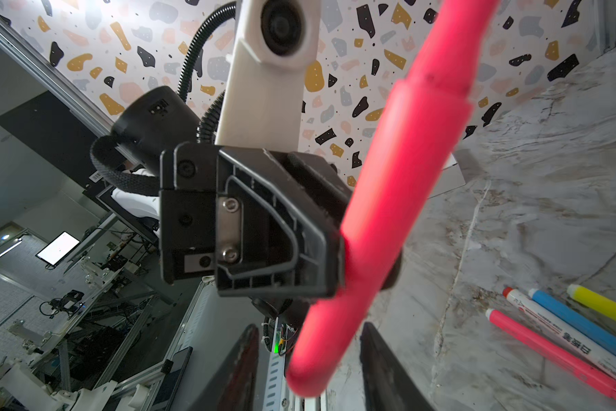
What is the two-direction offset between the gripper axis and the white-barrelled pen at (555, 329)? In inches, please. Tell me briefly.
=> It's 10 in right and 5 in down.
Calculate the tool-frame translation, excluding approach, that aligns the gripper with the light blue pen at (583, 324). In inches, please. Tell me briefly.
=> Go 10 in right and 4 in down.
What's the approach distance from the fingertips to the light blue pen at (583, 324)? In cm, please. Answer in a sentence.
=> Ignoring sideways offset, the light blue pen at (583, 324) is ahead of the fingertips along the gripper's axis by 9 cm.
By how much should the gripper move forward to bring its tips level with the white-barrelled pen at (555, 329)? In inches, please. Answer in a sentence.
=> Depth-wise, along the approach, the white-barrelled pen at (555, 329) lies in front of the fingers by 4 in.
